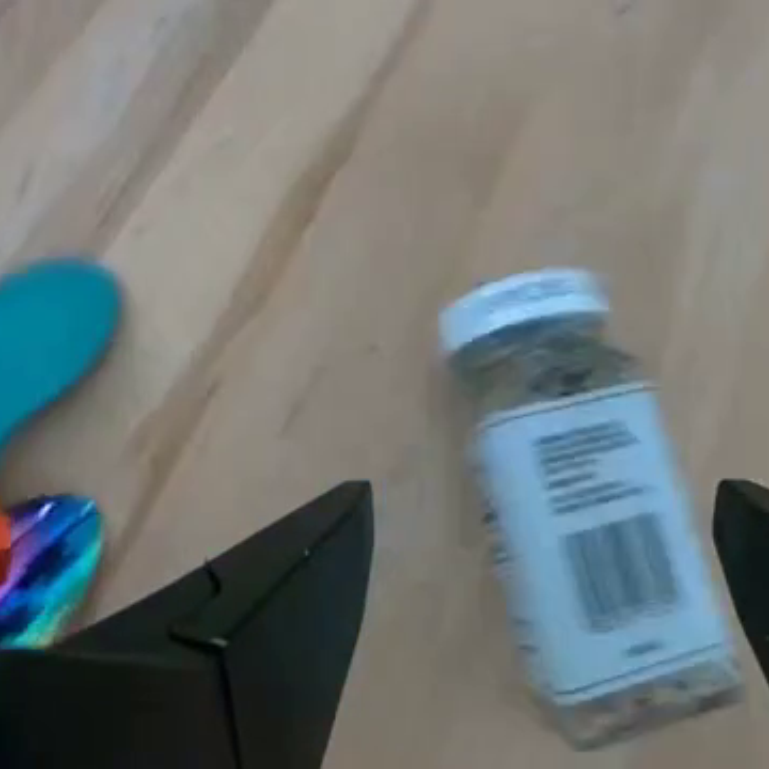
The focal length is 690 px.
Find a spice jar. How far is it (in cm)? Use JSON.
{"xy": [626, 650], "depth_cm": 14.4}
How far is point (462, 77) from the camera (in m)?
0.237
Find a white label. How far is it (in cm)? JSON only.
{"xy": [603, 569], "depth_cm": 14.8}
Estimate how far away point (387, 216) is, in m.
0.217
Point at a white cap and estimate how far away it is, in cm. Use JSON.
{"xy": [541, 295], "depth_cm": 16.9}
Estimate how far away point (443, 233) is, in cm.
21.8
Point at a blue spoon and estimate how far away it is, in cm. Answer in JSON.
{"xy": [28, 342], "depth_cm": 17.8}
